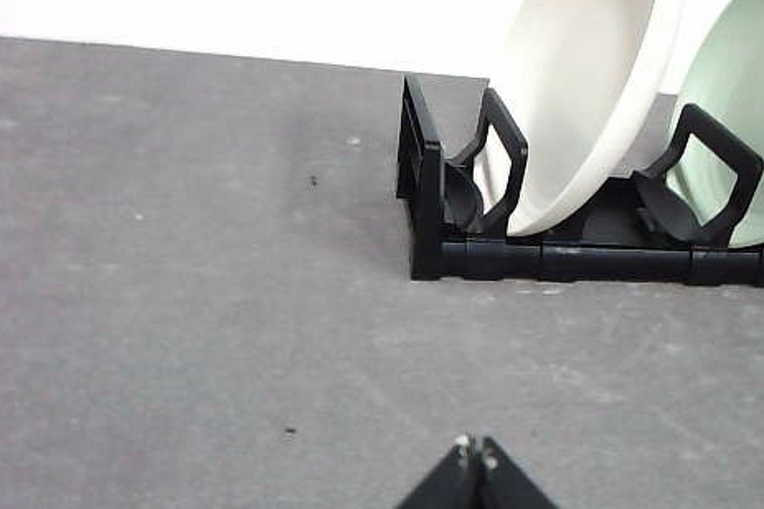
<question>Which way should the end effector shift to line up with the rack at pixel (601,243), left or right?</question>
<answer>For the rack at pixel (601,243), it's right.</answer>
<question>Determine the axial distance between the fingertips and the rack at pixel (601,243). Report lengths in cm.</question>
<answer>About 30.9 centimetres.</answer>
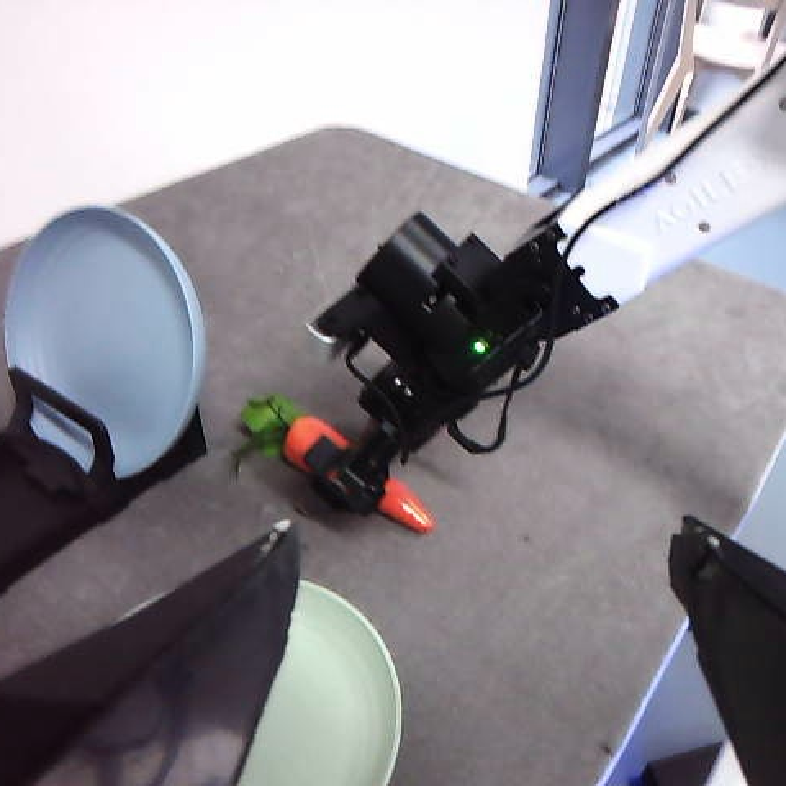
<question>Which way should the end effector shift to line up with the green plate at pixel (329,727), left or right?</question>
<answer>For the green plate, it's left.</answer>
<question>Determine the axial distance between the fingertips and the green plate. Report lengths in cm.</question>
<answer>About 23.2 centimetres.</answer>
